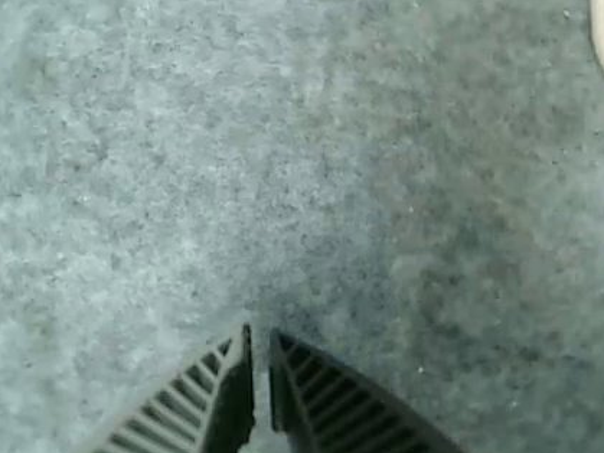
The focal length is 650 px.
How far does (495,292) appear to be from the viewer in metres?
0.127

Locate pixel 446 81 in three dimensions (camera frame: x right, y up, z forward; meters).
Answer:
(0.030, 0.030, 0.133)

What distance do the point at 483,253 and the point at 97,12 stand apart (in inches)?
3.66

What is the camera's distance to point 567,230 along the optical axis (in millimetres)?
128

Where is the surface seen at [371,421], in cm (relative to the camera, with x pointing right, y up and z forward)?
(1.0, -2.8, 9.5)

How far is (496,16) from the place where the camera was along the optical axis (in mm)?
136

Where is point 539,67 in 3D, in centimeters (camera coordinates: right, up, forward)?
(4.9, 3.3, 13.4)

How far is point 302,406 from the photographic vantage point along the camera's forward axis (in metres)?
0.100

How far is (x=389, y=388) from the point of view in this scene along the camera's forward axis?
12.4cm

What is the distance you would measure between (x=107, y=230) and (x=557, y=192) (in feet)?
0.295

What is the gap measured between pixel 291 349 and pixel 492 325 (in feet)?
0.134

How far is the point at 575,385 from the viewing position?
0.124 m

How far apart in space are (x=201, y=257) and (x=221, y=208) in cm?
1.0

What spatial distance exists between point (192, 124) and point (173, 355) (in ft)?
0.151

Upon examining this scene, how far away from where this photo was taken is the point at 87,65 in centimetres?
13.5

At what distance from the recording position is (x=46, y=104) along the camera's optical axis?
5.27 inches

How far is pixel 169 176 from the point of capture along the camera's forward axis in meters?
0.131

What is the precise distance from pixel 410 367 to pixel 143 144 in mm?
69
